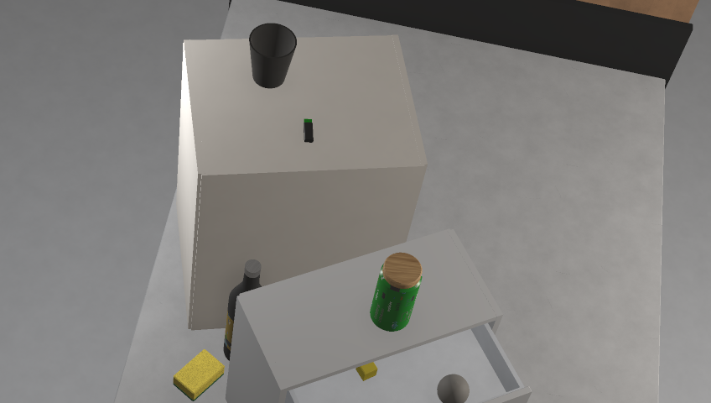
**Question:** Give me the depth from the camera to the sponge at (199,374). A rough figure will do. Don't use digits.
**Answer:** Nine feet.

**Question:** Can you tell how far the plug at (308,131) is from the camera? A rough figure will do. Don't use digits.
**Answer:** Eight feet.

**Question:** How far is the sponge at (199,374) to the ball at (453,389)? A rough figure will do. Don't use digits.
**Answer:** Two feet.

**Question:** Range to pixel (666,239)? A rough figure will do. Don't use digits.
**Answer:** Fourteen feet.

